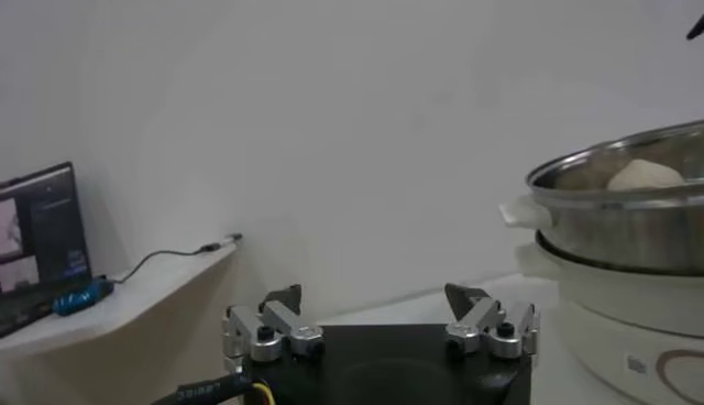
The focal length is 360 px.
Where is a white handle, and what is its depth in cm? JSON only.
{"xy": [524, 214], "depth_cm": 39.4}
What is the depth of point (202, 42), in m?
0.697
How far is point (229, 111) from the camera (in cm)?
71.2
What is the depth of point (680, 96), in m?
0.599
